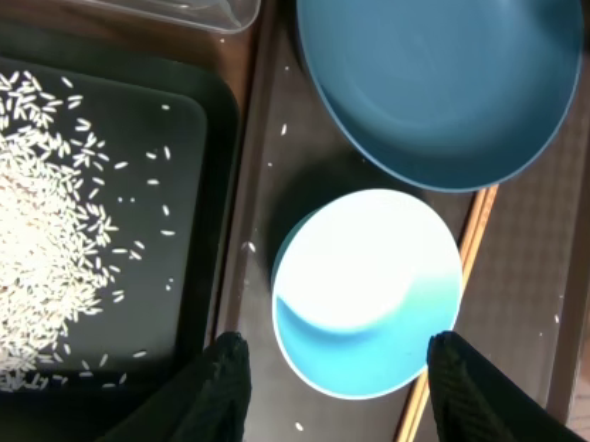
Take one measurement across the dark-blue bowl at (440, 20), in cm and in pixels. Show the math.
Actual span ≈ 18.3 cm
Opposite edges: (307, 64), (579, 64)
Span in the image = 579 - 307 = 272 px
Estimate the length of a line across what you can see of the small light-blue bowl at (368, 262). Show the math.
Actual span ≈ 12.5 cm
Opposite edges: (367, 191), (367, 398)
Span in the image = 398 - 191 = 207 px
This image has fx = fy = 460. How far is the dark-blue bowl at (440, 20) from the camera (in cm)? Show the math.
Distance = focal length · actual span / span in the image = 460 · 18.3 / 272 = 30.9 cm
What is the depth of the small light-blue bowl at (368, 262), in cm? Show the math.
Distance = focal length · actual span / span in the image = 460 · 12.5 / 207 = 27.8 cm
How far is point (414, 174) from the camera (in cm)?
27.8
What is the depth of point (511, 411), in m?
0.06
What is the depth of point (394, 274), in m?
0.31
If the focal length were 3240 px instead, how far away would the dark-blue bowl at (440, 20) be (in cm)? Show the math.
Distance = focal length · actual span / span in the image = 3240 · 18.3 / 272 = 218.0 cm
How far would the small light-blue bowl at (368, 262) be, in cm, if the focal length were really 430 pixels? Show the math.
Distance = focal length · actual span / span in the image = 430 · 12.5 / 207 = 26.0 cm
